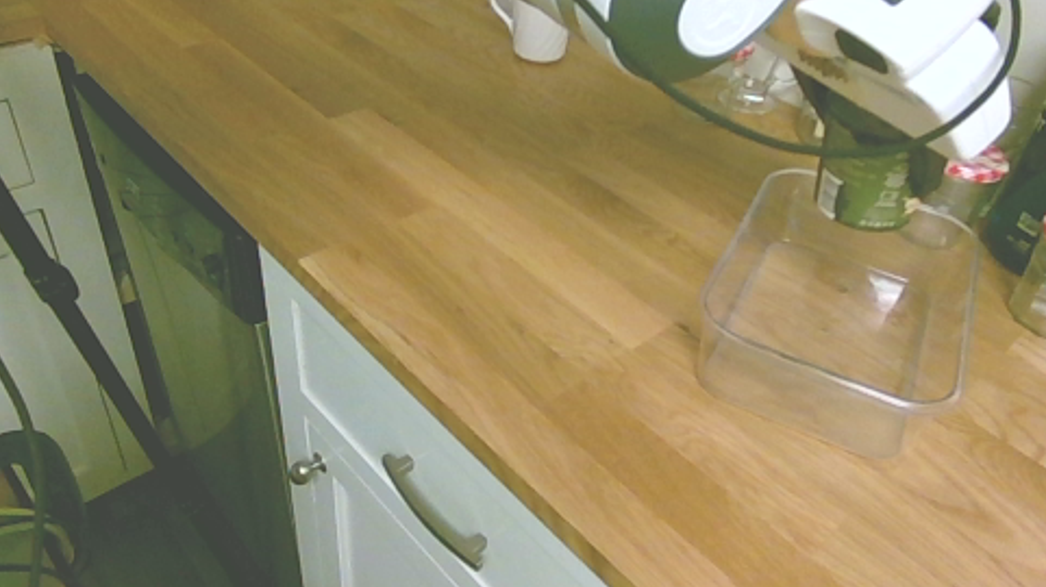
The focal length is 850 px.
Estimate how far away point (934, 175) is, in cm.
55.5
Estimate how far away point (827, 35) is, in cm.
44.3
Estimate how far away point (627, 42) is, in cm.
38.1
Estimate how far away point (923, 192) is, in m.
0.566
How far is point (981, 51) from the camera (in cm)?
42.8
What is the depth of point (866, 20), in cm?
42.5
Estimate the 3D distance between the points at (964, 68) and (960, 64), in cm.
0.3
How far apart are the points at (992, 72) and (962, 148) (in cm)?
4.2
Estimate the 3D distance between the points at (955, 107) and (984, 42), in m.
0.034
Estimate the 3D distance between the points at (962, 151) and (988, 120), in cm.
2.0
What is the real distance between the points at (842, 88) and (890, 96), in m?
0.048
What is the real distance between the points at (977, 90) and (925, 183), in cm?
13.0
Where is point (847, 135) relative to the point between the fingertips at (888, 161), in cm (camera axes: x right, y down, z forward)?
-2.3, -2.1, 1.9
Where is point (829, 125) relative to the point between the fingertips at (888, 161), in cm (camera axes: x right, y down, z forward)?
-4.0, -2.7, 0.5
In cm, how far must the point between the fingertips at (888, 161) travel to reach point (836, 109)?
5.4
